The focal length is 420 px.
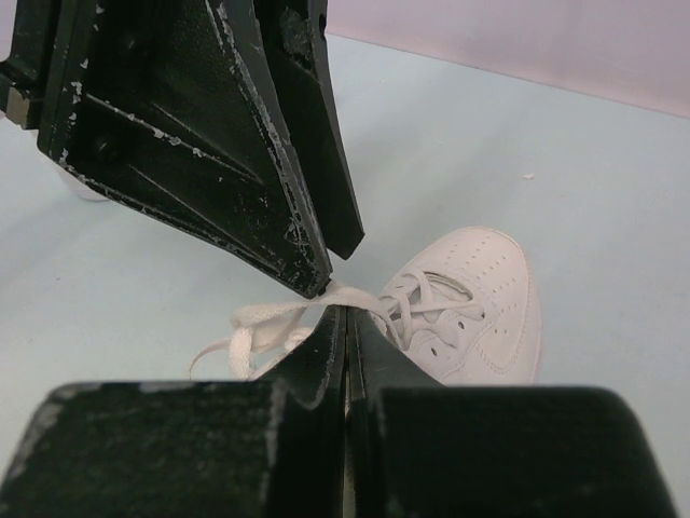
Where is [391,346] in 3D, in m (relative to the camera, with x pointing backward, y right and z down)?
(-0.101, 0.010, 0.020)

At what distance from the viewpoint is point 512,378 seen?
209mm

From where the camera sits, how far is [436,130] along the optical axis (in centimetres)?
43.1

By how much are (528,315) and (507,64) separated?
39.5cm

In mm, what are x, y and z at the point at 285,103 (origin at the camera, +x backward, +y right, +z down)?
(-146, -23, -55)

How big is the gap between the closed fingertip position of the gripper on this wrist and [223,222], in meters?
0.052

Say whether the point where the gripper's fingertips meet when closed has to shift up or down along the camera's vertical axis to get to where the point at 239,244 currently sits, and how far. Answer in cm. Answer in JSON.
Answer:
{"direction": "up", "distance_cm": 2.2}

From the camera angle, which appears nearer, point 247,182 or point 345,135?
point 247,182

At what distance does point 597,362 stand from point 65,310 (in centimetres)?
36.8

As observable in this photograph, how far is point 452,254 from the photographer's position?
0.786 feet

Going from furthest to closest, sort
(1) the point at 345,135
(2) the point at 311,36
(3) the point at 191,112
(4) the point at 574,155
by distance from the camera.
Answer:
1. (1) the point at 345,135
2. (4) the point at 574,155
3. (2) the point at 311,36
4. (3) the point at 191,112

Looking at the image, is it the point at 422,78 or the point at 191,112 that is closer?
the point at 191,112

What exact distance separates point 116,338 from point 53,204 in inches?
7.71

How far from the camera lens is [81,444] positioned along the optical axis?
0.104 ft

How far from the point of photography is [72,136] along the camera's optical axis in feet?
0.366

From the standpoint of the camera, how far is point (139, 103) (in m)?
0.115

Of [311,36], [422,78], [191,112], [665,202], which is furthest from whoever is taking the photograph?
[422,78]

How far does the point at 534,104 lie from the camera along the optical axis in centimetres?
44.7

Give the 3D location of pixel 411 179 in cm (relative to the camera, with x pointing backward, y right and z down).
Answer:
(-38.1, 5.5, -7.4)

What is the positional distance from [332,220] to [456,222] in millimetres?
206

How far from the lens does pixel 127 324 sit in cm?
29.8

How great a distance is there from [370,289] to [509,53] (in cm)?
37.4

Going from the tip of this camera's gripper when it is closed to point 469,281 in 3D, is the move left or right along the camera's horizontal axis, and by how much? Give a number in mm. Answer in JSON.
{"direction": "right", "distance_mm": 62}

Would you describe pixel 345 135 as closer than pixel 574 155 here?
No

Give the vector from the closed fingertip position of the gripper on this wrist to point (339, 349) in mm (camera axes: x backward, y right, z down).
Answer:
(50, -1, 4)

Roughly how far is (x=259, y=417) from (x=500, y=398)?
0.019m

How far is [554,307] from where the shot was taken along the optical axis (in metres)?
0.281
